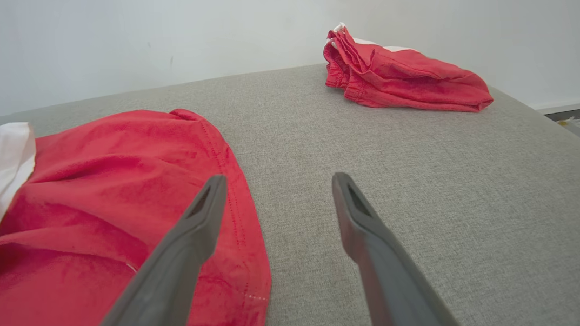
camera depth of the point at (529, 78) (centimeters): 70.7
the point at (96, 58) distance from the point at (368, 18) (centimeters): 57.1
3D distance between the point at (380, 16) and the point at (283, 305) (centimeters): 59.5
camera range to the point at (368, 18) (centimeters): 55.2
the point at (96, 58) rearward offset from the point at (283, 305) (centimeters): 36.6
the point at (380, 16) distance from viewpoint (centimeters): 55.3
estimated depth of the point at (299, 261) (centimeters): 17.1
